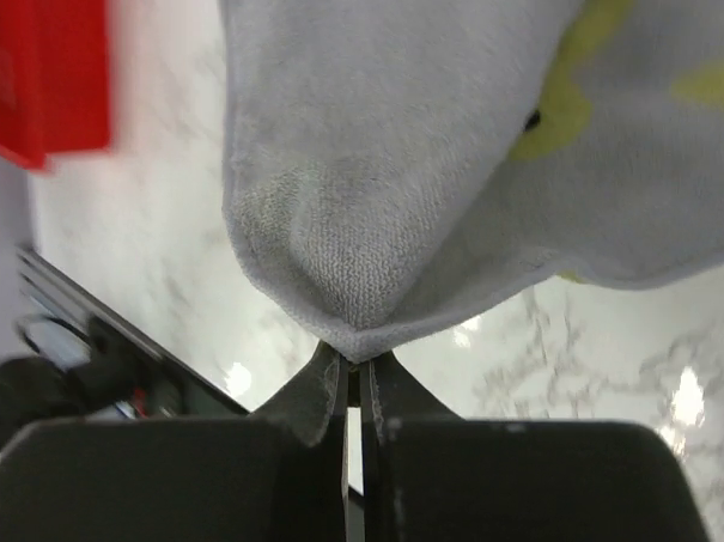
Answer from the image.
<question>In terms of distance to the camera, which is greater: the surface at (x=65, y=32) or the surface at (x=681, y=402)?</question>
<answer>Of the two, the surface at (x=65, y=32) and the surface at (x=681, y=402), the farther is the surface at (x=65, y=32).</answer>
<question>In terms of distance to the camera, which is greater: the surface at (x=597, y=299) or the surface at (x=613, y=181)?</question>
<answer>Of the two, the surface at (x=597, y=299) and the surface at (x=613, y=181), the farther is the surface at (x=597, y=299).</answer>
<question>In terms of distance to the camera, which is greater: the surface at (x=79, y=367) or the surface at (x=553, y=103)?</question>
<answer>Of the two, the surface at (x=79, y=367) and the surface at (x=553, y=103), the farther is the surface at (x=79, y=367).</answer>
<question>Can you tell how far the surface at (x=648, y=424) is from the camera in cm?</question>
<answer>The surface at (x=648, y=424) appears at a camera distance of 23.5 cm.</answer>
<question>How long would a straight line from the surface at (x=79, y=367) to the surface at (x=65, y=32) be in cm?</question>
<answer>Taking depth into account, the surface at (x=79, y=367) and the surface at (x=65, y=32) are 32.3 cm apart.</answer>
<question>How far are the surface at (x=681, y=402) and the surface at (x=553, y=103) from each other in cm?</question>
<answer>The segment joining the surface at (x=681, y=402) and the surface at (x=553, y=103) has a length of 15.5 cm.</answer>
